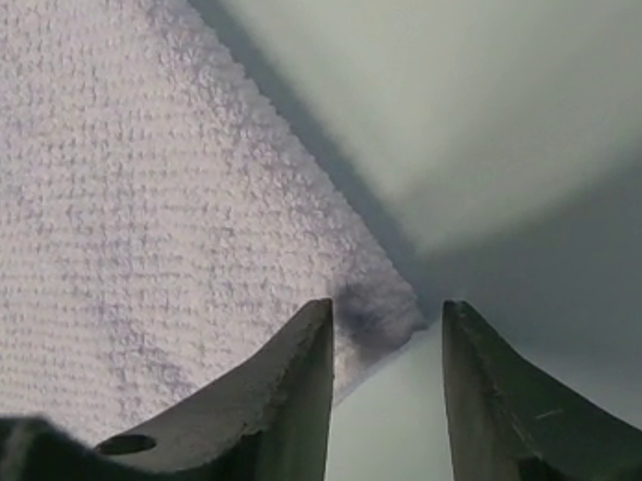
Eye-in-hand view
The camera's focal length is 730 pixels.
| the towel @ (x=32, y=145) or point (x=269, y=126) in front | point (x=269, y=126) |
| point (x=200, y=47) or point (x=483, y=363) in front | point (x=483, y=363) |
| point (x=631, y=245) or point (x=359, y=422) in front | point (x=631, y=245) |
